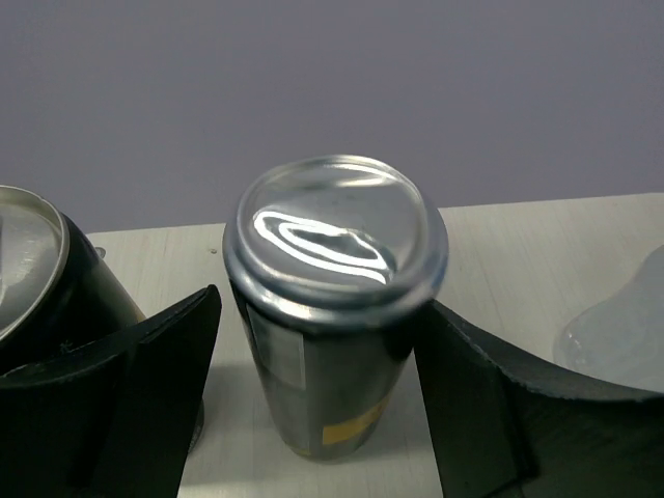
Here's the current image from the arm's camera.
From the camera, how far is the surface at 187,241?
[A] 5 in
[B] 11 in
Answer: B
Checking: how far is the surface at 581,284 from my camera right now?
[A] 31 in
[B] 54 in
[C] 10 in
[D] 18 in
Answer: C
Depth reading at the surface at 451,441?
[A] 2 in
[B] 4 in
Answer: B
Identify whichever of the surface at 161,453 and the surface at 128,125 lies farther from the camera.
[A] the surface at 128,125
[B] the surface at 161,453
Answer: A
